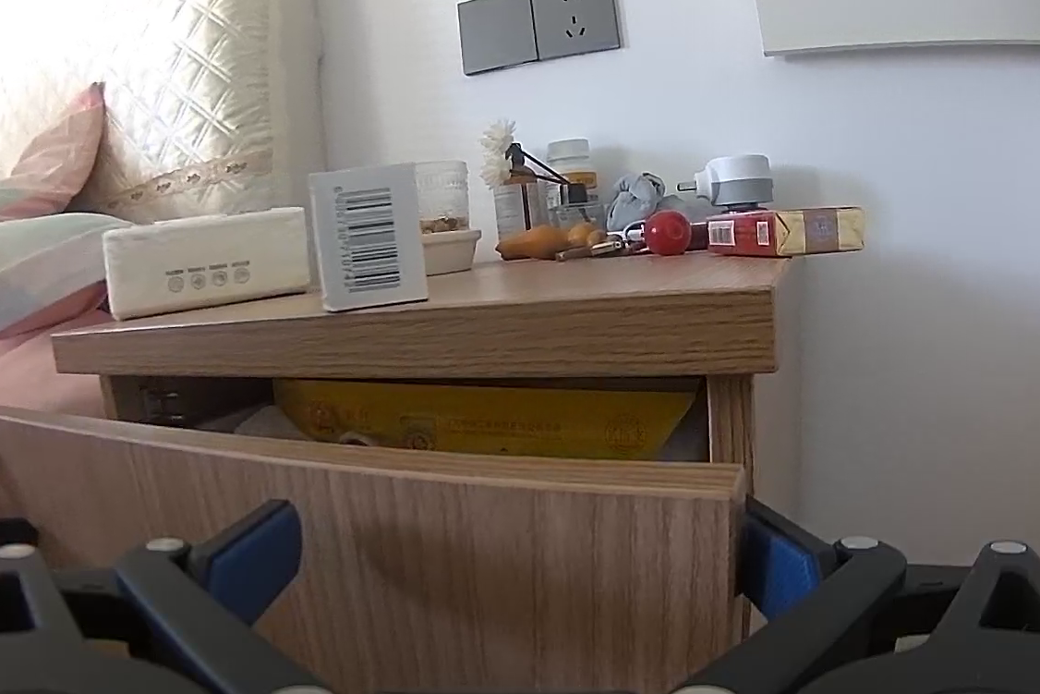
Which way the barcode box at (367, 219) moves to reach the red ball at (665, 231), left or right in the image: right.
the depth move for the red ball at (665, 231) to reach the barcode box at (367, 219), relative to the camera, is closer
